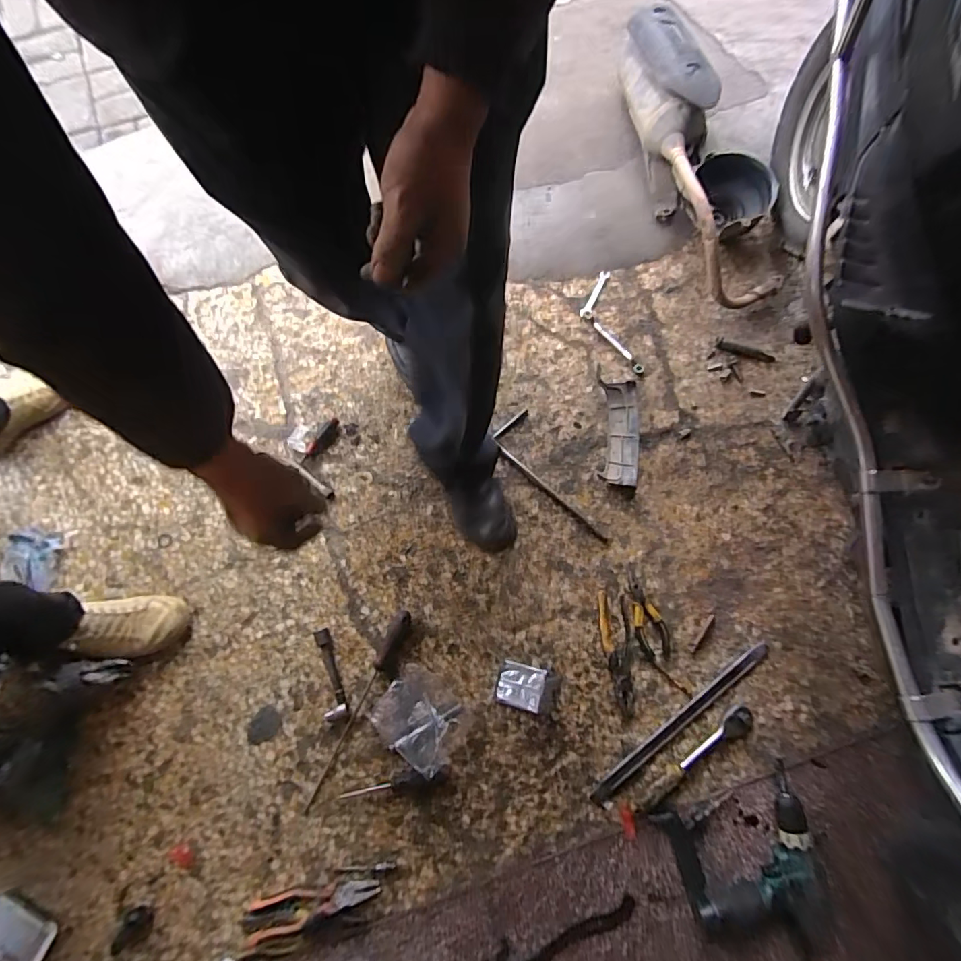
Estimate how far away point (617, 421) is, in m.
0.903
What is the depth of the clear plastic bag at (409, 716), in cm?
81.0
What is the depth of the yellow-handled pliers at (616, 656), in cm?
82.9
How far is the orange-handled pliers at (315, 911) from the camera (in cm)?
75.2
